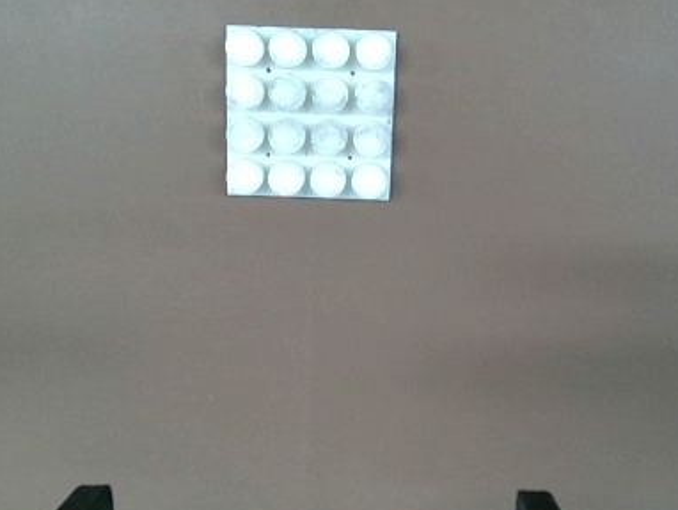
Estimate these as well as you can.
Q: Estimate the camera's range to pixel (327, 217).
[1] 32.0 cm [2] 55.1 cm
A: 2
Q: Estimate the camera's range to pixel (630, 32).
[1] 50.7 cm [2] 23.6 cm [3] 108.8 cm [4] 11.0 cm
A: 1
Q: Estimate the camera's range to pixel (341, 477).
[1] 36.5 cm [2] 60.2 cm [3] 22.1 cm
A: 2
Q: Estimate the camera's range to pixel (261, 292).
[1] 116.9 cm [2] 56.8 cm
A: 2
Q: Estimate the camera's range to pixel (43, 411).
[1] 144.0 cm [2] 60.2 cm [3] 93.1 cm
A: 2
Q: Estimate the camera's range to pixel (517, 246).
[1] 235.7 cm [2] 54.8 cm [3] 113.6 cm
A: 2
